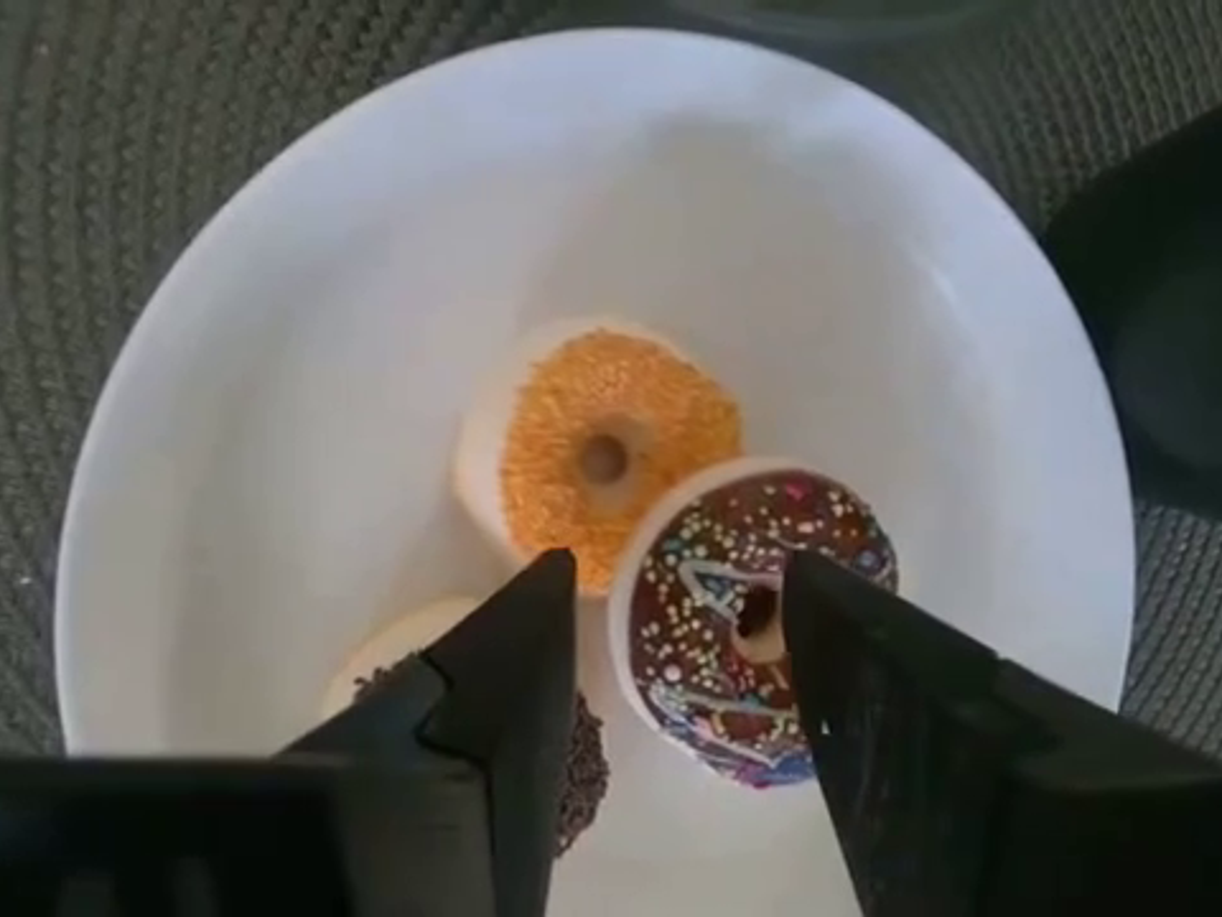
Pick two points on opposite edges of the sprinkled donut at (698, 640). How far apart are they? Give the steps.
Real size: about 4.6 cm
Opposite edges: (683, 746), (802, 470)
Apparent size = sqrt((802 - 683)^2 + (746 - 470)^2) = 301 px
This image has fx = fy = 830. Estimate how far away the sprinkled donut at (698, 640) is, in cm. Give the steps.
Depth = focal length * real size / apparent size = 830 * 4.6 / 301 = 12.7 cm
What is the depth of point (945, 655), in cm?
7.4
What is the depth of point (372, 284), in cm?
14.5
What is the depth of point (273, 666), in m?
0.141
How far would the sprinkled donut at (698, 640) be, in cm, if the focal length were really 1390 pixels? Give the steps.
Depth = focal length * real size / apparent size = 1390 * 4.6 / 301 = 21.2 cm
